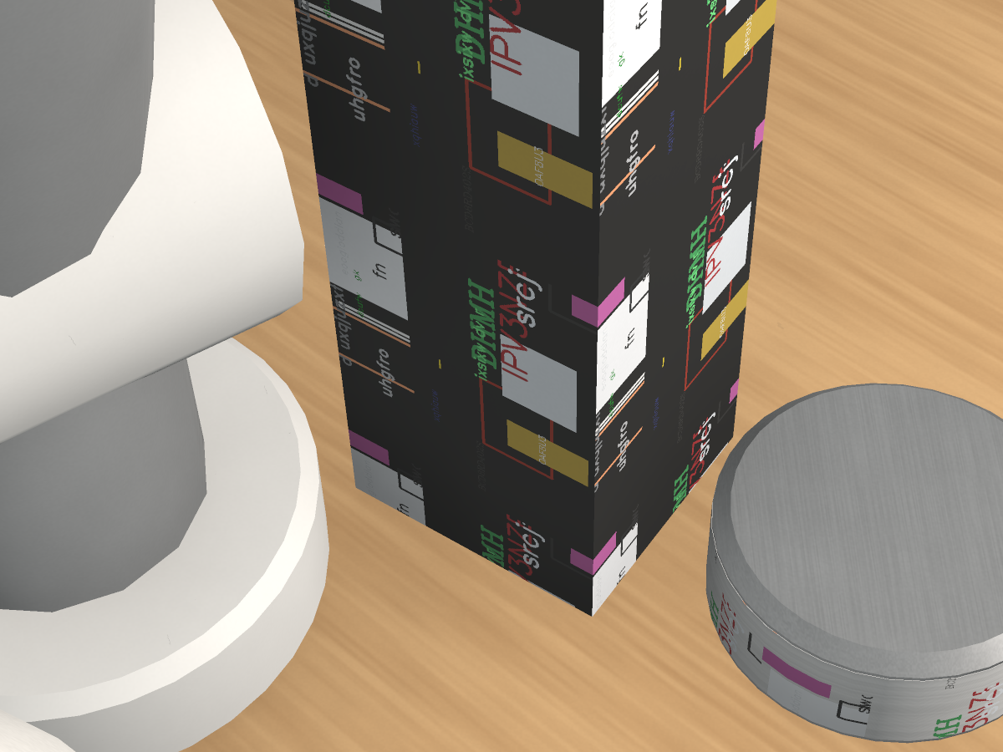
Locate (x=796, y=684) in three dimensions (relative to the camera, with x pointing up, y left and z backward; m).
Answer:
(-0.070, -0.067, -0.452)

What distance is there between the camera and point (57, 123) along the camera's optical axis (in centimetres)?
32.1

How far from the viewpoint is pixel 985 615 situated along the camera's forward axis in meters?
0.441

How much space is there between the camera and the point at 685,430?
48.4 cm

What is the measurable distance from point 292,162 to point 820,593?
0.749ft

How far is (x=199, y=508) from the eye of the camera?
0.466 metres

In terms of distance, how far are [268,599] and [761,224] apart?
19.8cm

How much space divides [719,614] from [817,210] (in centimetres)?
15.3

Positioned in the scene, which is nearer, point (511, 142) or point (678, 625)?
point (511, 142)

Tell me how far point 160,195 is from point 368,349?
4.01 inches

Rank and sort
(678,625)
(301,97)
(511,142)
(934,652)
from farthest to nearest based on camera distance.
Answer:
(301,97) > (678,625) > (934,652) > (511,142)

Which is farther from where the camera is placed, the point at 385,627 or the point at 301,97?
the point at 301,97

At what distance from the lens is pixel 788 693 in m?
0.457

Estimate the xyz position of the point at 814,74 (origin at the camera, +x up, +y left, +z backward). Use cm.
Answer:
(9.2, -9.6, -61.5)

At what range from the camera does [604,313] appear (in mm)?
407

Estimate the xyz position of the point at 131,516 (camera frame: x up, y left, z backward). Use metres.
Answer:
(-0.031, 0.081, -0.438)

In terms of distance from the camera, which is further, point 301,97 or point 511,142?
point 301,97

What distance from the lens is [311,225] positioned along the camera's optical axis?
577 mm

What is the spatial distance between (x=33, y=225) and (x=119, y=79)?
1.30 inches

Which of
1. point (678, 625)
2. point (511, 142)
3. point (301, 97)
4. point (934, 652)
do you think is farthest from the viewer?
point (301, 97)

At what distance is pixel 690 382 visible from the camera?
1.548 feet

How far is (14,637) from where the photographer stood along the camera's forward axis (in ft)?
1.454

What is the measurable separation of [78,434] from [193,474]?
0.170 ft
